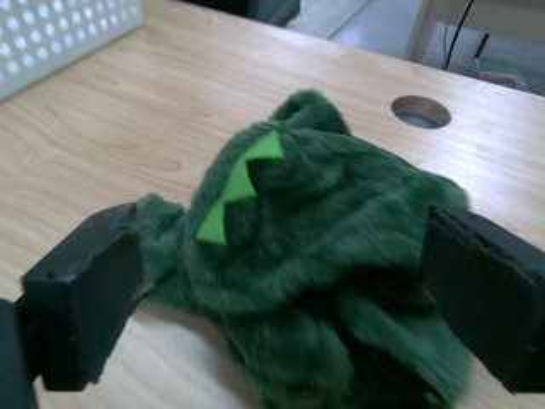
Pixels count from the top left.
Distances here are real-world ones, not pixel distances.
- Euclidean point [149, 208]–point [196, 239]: 3.0 inches
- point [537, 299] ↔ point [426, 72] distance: 14.3 inches
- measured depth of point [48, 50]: 12.5 inches
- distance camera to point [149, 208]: 8.5 inches
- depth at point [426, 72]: 14.9 inches
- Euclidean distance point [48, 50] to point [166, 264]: 10.1 inches
